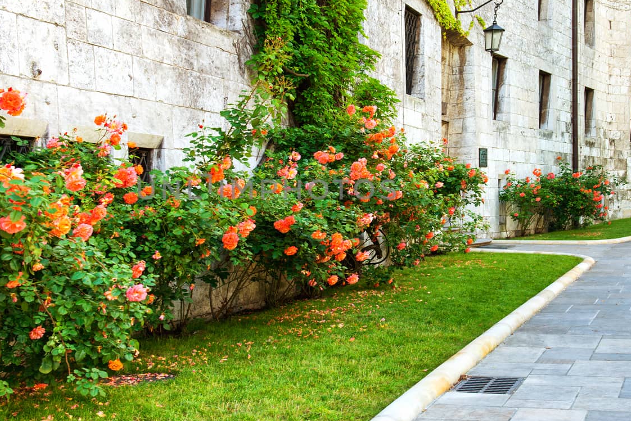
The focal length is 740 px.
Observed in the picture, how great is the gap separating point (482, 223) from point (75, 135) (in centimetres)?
1153

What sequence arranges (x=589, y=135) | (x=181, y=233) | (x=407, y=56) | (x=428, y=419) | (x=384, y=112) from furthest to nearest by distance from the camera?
(x=589, y=135)
(x=407, y=56)
(x=384, y=112)
(x=181, y=233)
(x=428, y=419)

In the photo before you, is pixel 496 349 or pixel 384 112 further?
pixel 384 112

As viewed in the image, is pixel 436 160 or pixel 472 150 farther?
pixel 472 150

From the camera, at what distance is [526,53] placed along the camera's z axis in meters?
18.1

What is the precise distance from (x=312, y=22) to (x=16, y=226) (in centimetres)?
624

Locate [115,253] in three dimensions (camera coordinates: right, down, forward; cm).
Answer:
(-135, 29, 490)

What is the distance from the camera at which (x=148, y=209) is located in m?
5.71

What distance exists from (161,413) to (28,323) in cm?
100

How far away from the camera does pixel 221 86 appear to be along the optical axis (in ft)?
26.2

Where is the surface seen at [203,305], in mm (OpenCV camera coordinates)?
(-1156, 983, 7580)

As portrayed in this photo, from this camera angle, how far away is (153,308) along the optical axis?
5.94 meters

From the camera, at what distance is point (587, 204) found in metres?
18.7

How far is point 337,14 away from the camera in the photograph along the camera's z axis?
9.50 meters

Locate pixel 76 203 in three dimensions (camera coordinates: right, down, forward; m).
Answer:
(-1.61, -0.04, 4.86)

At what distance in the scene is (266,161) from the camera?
7965 mm

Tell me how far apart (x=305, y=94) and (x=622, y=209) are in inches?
690

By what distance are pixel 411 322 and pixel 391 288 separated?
6.78 feet

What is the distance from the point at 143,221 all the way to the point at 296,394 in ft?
5.91

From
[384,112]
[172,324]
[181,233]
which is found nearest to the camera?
[181,233]

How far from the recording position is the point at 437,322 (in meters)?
7.35

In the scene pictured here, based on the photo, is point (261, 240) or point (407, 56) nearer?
point (261, 240)

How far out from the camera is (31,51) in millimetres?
5671
